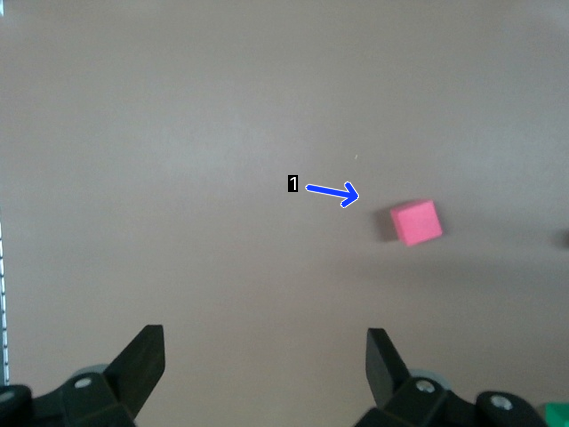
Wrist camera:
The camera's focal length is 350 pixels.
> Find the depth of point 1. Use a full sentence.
The distance from the camera to point 1 is 0.629 meters.
